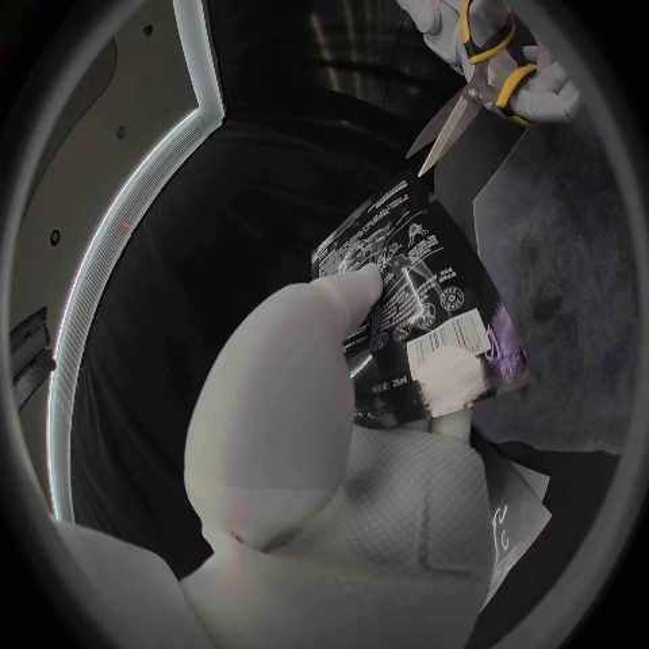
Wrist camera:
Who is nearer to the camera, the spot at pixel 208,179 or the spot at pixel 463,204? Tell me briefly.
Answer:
The spot at pixel 463,204.
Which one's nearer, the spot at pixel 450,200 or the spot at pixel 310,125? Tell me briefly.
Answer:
Looks like the spot at pixel 450,200.
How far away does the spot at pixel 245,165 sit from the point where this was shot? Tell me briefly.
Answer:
Roughly 890 mm.
